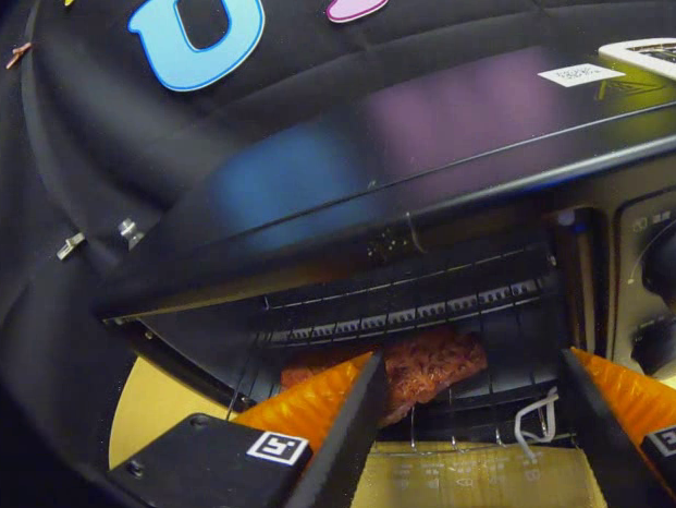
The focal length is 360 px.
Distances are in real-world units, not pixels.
The estimated distance from the spot at pixel 328,29 to the spot at pixel 287,82 is 136 millimetres.
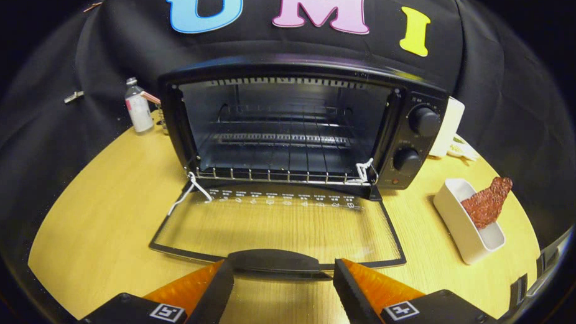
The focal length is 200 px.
The estimated distance from the spot at pixel 377,321 to the spot at pixel 180,113 is 268 millimetres.
